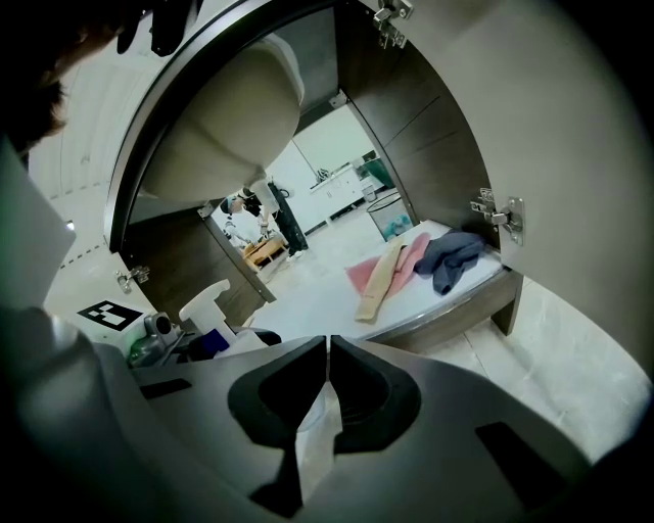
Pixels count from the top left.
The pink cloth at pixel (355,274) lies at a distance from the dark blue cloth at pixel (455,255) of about 21 centimeters.
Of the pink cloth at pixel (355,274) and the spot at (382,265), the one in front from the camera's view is the spot at (382,265).
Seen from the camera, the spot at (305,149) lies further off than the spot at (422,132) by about 291 centimeters.
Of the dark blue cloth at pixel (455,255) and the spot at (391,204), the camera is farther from the spot at (391,204).
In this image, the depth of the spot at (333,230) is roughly 238 centimeters.
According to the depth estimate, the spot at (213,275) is 52 centimeters from the camera.
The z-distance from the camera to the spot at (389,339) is 21 centimeters.
